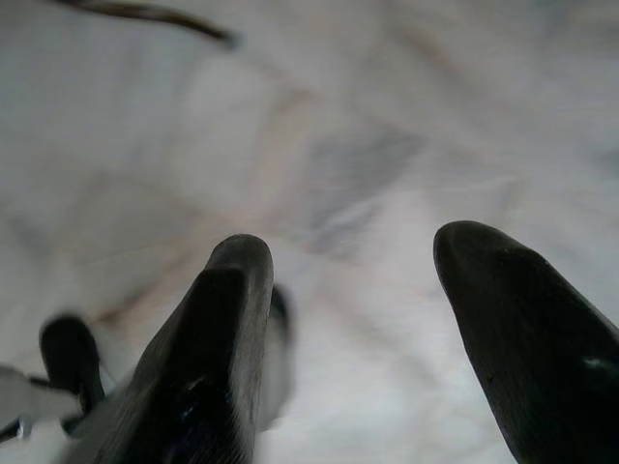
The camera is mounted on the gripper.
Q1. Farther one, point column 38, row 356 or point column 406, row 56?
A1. Point column 406, row 56.

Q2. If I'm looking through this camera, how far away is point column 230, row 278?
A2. 0.070 m.

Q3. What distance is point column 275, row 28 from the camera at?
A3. 0.766 m.

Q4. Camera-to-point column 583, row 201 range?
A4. 0.765 m.

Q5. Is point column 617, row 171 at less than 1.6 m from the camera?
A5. Yep.

